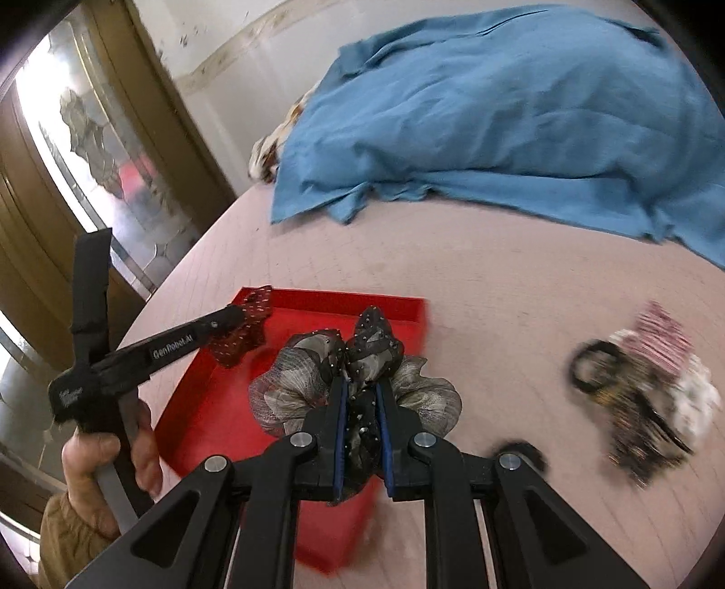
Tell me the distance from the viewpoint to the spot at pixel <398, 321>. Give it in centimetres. 27.1cm.
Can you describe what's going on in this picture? A gripper is holding a gathered grey and black piece of fabric over a red box on a pale pink surface, and a hand grips a black handle at the left. A small pile of scrunchie-like items sits on the right, with a blue cloth spread across the back. A decorative glass panel in a brown frame is visible at the upper left.
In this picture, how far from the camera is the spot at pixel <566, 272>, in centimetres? 24.6cm.
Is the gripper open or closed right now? Mostly closed, pinching something
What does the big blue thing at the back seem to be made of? It looks like soft, wrinkled fabric.
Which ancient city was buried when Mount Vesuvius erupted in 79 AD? Pompeii was buried by that eruption, along with nearby towns such as Herculaneum.
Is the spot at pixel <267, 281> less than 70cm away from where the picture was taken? Yes.
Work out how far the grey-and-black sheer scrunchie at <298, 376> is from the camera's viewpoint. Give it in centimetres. 10.7cm.
